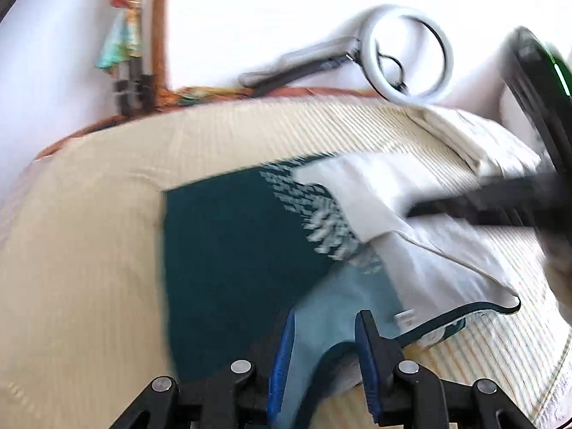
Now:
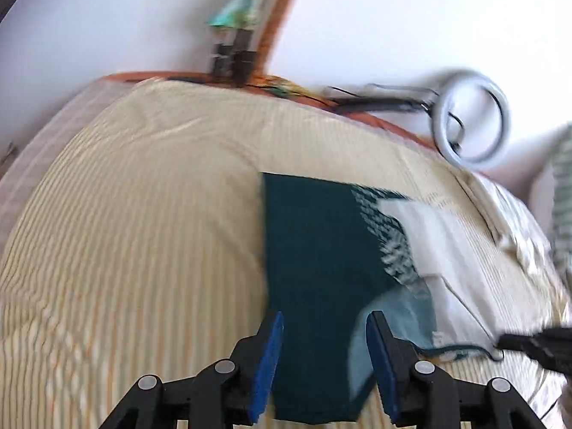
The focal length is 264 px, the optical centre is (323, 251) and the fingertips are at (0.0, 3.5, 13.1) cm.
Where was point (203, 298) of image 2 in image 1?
[113, 344]
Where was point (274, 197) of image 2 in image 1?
[174, 212]
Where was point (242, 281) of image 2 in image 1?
[145, 315]
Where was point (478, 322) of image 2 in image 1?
[472, 268]
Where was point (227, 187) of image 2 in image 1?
[131, 221]
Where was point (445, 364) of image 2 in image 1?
[428, 351]
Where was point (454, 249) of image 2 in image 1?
[412, 193]
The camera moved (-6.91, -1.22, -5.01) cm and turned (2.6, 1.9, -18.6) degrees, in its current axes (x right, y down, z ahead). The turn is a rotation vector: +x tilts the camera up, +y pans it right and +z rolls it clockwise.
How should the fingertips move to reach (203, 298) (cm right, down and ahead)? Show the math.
Same point in image 1: (113, 344)
Lens distortion: too large to triangulate
Depth: about 16.8 cm
Right of the camera: about -8.3 cm
Down from the camera: about 3.3 cm
From the fingertips = (right, down, depth) - fingertips = (-8.3, 3.3, 16.8) - (0.0, 3.5, 13.1) = (-8.3, -0.2, 3.7) cm
Would closing now pinch that exact spot? no
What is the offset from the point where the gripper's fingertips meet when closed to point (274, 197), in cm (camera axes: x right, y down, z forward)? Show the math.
Same point in image 1: (174, 212)
Lens distortion: too large to triangulate
Depth: about 24.5 cm
Right of the camera = (x - centre x) * depth / focal length = (274 - 323) * 24.5 / 264 = -4.5 cm
Down from the camera = (y - centre y) * depth / focal length = (197 - 251) * 24.5 / 264 = -5.0 cm
From the fingertips = (right, down, depth) - fingertips = (-4.5, -5.0, 24.5) - (0.0, 3.5, 13.1) = (-4.5, -8.5, 11.4) cm
Would closing now pinch that exact spot? no
